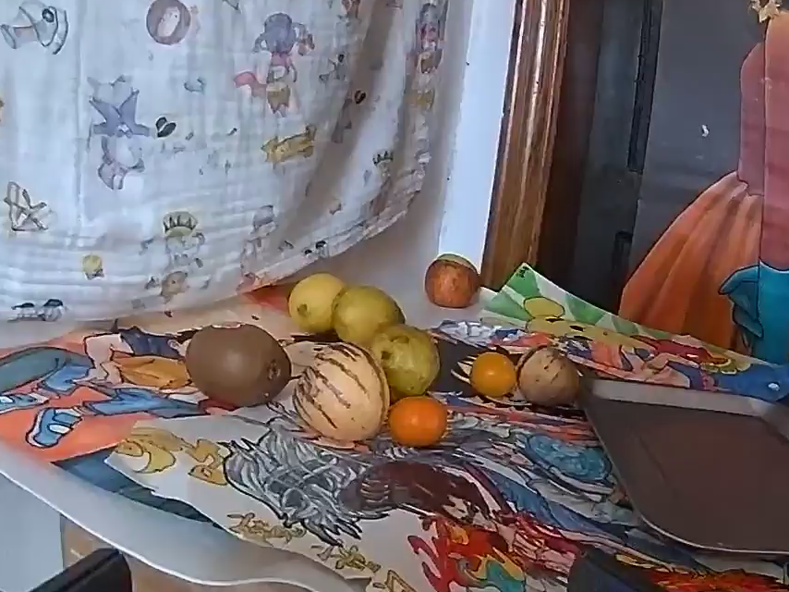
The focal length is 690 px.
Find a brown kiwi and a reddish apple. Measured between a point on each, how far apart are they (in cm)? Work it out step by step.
Brown kiwi: pixel (238, 365), depth ≈ 38.7 cm
Reddish apple: pixel (453, 280), depth ≈ 81.8 cm
Difference in the image plane ≈ 22.2 cm
Depth difference = 81.8 - 38.7 = 43.1 cm
Total distance = sqrt(difference in the image plane^2 + depth difference^2) = sqrt(22.2^2 + 43.1^2) = 48.5 cm
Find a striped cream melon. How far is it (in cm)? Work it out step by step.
Position in the image: (342, 391)
Opposite edges: (291, 393), (390, 393)
Span in pixels = 390 - 291 = 99 px
Physical span ≈ 5.3 cm
Distance from the camera = focal length * physical span / span in pixels = 690 * 5.3 / 99 = 36.9 cm
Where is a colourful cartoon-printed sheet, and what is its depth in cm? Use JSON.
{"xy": [252, 479], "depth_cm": 28.6}
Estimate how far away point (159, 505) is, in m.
0.265
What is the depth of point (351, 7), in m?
0.556
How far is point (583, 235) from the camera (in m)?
1.048
